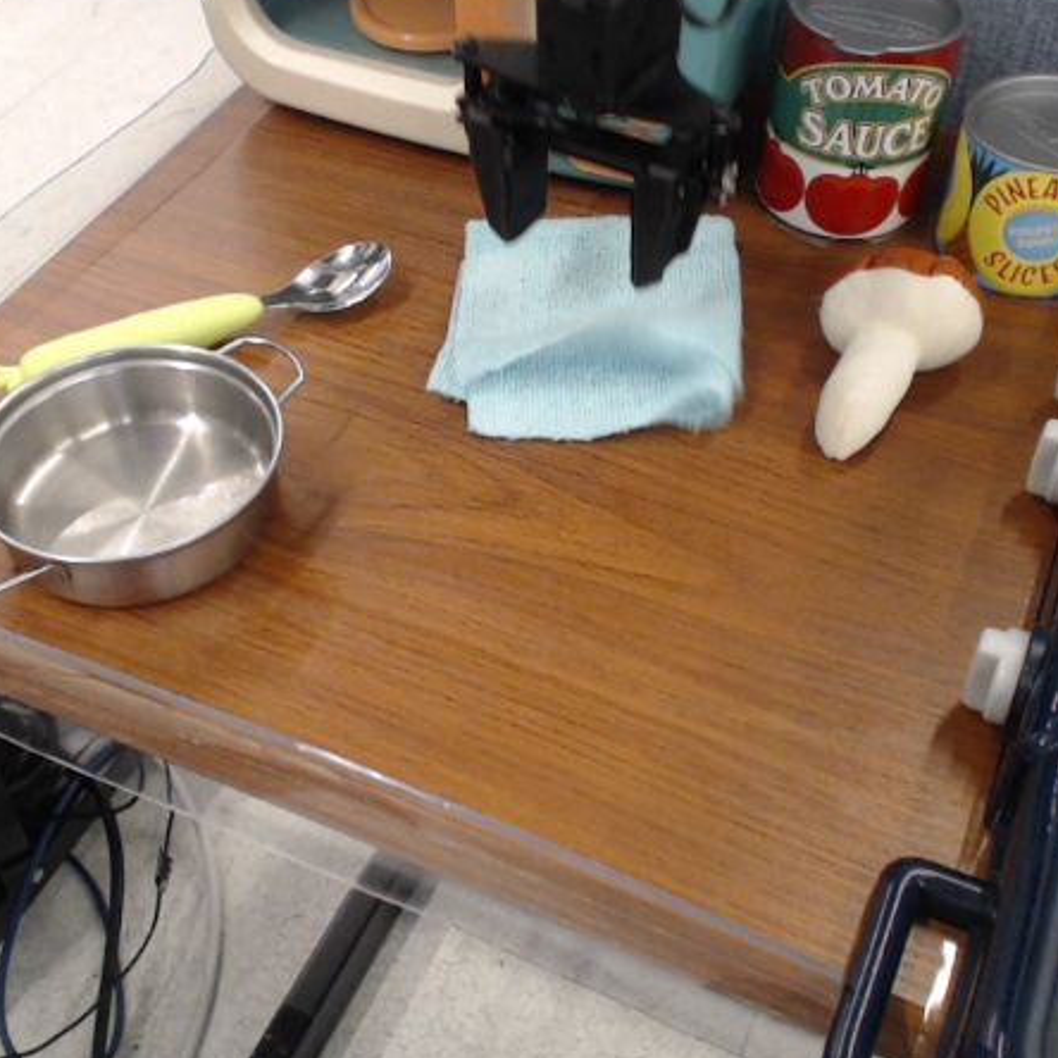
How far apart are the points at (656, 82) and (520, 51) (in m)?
0.049
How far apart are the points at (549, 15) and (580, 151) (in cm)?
5.1
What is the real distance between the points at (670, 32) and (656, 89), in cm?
2.3
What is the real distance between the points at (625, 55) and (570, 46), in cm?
1.7
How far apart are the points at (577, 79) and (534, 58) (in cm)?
3.1
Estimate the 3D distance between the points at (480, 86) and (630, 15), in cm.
6.9
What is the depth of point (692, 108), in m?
0.452
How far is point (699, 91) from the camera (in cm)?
45.9
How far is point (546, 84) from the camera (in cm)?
46.1
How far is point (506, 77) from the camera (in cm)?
47.1
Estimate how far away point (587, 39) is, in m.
0.442
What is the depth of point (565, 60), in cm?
45.1
